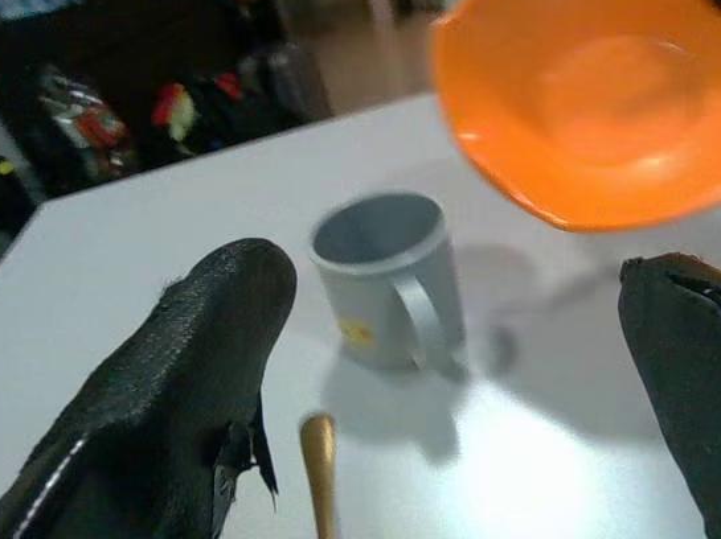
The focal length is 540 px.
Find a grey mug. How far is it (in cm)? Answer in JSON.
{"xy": [377, 275], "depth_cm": 26.9}
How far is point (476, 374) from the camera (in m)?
0.310
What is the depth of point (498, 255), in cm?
39.2
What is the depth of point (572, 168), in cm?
29.1
